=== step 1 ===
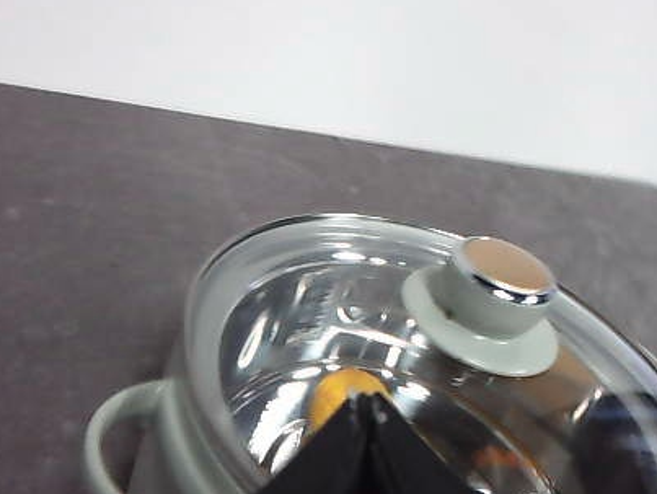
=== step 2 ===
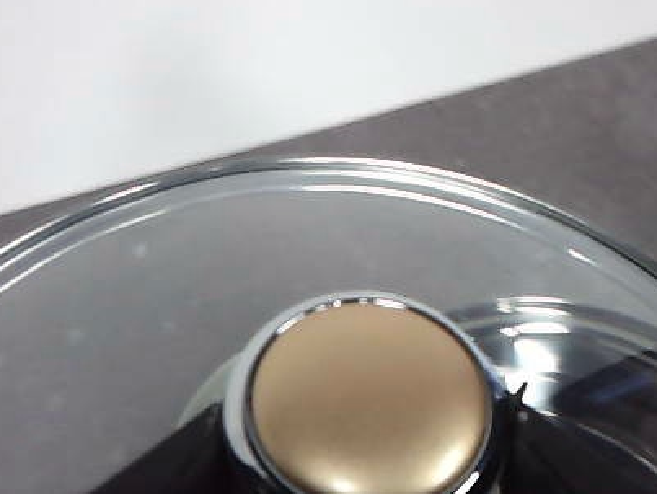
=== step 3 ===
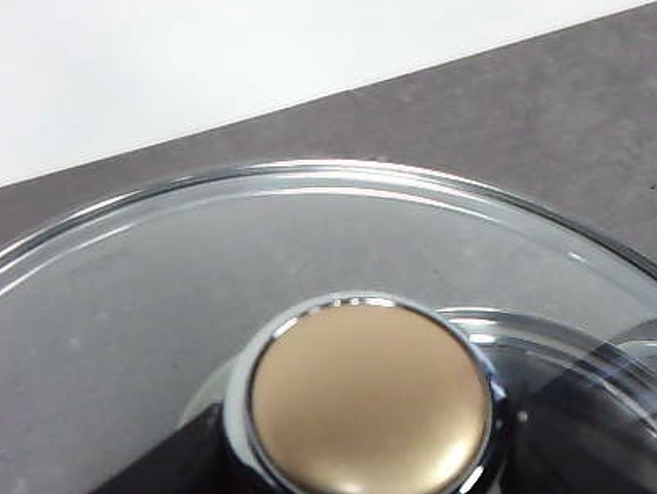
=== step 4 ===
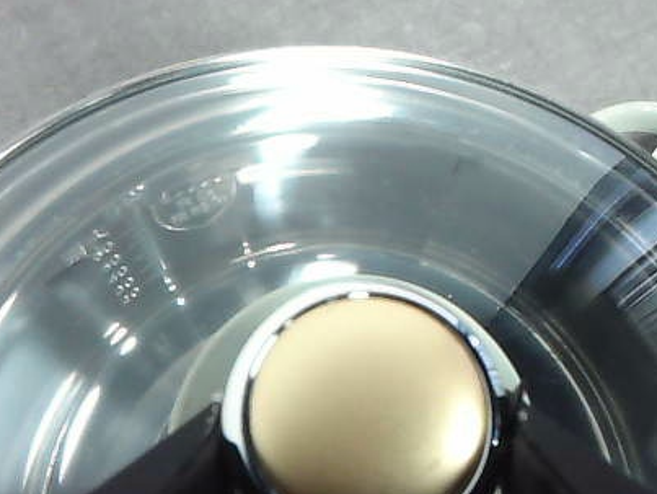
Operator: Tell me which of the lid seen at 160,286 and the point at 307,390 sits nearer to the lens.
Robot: The point at 307,390
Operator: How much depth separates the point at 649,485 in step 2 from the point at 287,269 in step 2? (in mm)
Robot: 32mm
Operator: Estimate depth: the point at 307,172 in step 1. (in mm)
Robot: 761mm
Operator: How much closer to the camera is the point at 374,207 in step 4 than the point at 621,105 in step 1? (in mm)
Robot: 738mm
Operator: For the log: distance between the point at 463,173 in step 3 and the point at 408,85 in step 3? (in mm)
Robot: 164mm
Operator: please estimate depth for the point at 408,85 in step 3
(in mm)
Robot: 817mm
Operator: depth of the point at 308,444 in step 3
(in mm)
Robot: 103mm
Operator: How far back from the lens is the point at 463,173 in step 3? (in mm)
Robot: 701mm
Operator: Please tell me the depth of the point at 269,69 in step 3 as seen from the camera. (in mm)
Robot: 777mm
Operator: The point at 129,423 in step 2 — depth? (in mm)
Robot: 168mm
